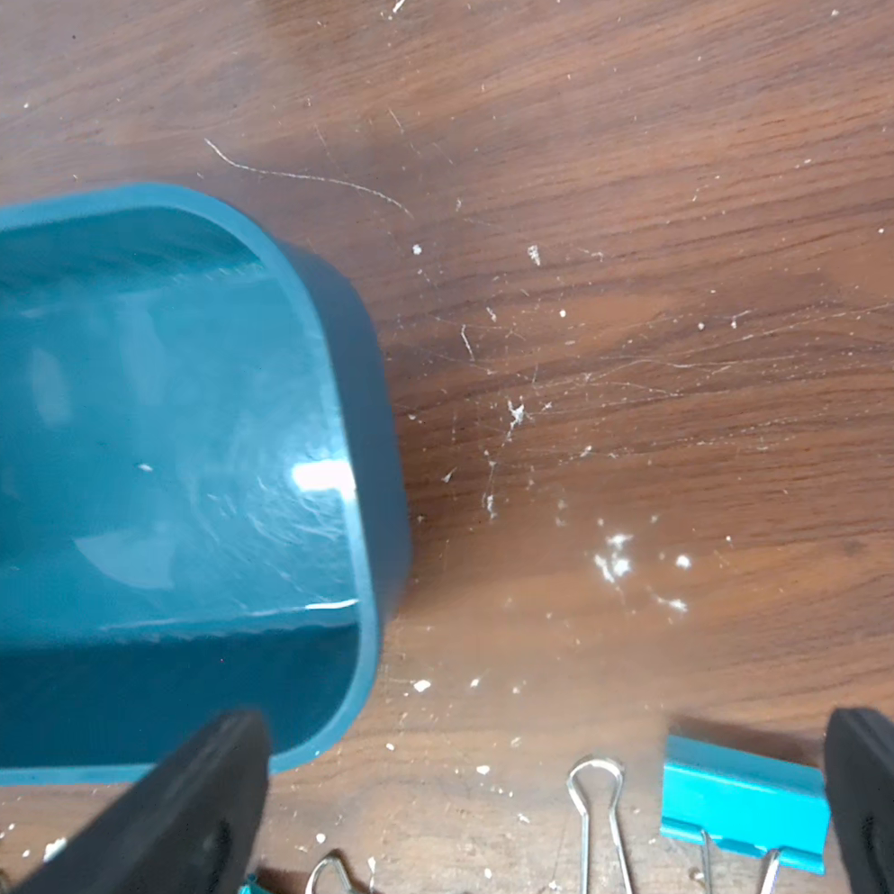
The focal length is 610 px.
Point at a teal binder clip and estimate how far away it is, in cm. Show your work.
Pixel: (747, 805)
Endpoints: (663, 833), (822, 852)
Apparent size = √((822 − 663)² + (852 − 833)²) = 160 px
True size ≈ 5.0 cm
Depth = focal length × true size / apparent size = 610 × 5.0 / 160 = 19.1 cm
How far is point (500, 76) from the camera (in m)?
0.300
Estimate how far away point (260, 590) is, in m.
0.252
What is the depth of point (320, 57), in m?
0.335
